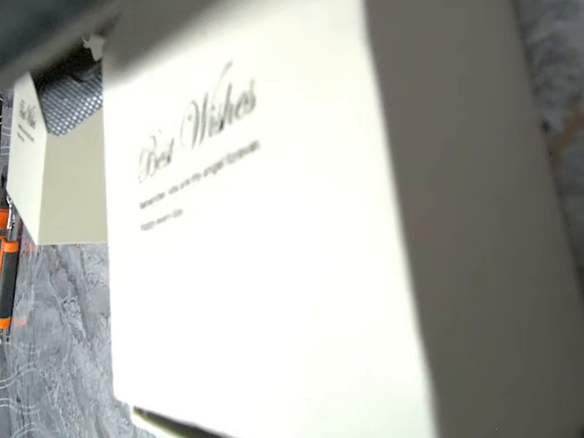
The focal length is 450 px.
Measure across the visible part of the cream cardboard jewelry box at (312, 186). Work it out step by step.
True size ≈ 8.1 cm
Edge pixels: (108, 232), (542, 136)
Size in the image = sqrt((542 - 108)^2 + (232 - 136)^2) = 444 px
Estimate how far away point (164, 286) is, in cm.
8.0
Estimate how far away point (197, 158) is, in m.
0.072
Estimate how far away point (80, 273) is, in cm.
25.2
